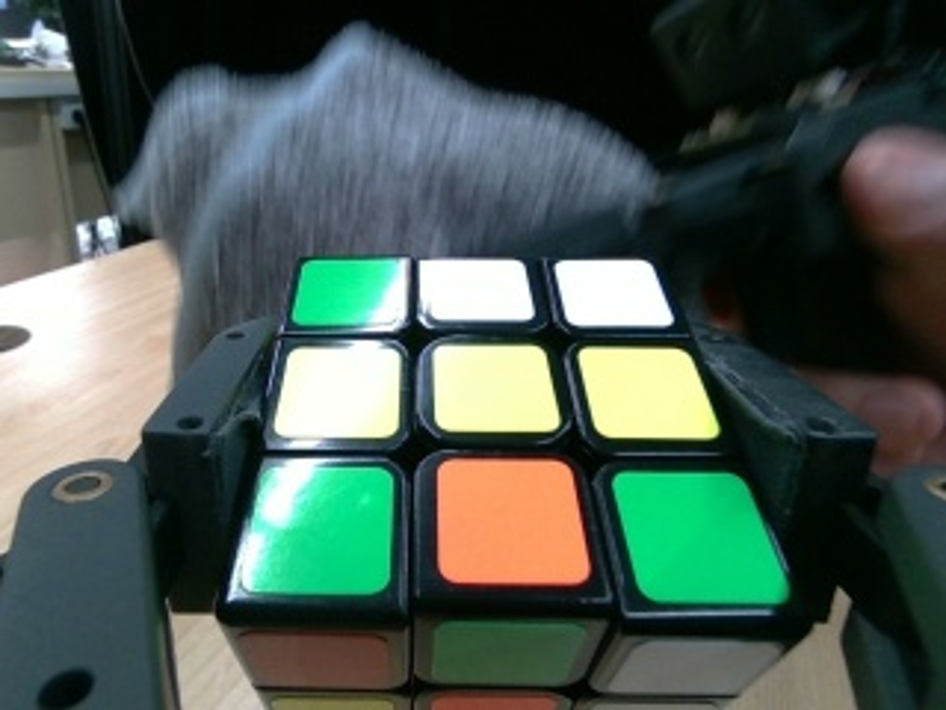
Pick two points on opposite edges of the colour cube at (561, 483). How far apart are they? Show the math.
Physical size: about 6.1 cm
Edge pixels: (246, 483), (755, 483)
Size in the image = 755 - 246 = 509 px
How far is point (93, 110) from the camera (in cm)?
141.0
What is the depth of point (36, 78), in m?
1.582
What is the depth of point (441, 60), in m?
1.142
